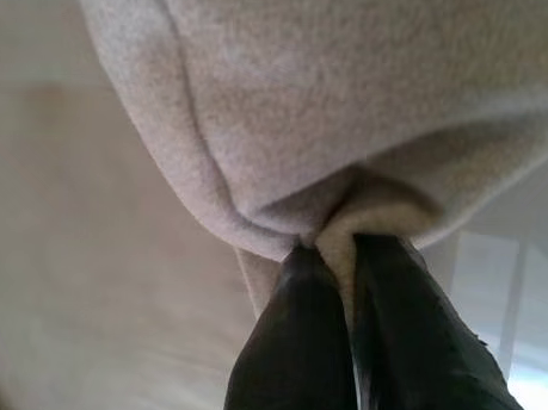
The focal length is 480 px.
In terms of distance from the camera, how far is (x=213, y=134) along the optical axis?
0.222 ft

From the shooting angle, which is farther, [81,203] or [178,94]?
[81,203]

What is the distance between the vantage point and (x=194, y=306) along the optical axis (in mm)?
456

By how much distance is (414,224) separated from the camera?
0.245 ft

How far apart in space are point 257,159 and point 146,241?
0.40 meters

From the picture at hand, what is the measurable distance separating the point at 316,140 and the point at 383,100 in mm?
10

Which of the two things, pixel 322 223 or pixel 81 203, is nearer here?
pixel 322 223

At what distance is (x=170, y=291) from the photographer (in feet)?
1.51

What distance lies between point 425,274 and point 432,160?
1.7 centimetres

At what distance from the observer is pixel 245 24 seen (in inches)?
2.25

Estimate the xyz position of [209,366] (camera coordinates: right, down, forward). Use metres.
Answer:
(-0.065, 0.163, 0.486)

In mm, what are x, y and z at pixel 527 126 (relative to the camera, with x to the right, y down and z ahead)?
(37, -11, 68)

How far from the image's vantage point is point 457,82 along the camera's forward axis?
0.06 m

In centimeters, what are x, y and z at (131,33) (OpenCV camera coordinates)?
(-1.8, -2.2, 6.2)

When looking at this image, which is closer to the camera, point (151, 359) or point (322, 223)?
point (322, 223)

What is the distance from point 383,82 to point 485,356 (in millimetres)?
39

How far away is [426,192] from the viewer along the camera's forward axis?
0.244ft

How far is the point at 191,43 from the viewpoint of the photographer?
6.1 centimetres

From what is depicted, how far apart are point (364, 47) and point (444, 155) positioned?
0.93 inches

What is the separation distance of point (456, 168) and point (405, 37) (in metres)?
0.03

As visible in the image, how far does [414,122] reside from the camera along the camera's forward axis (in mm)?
66
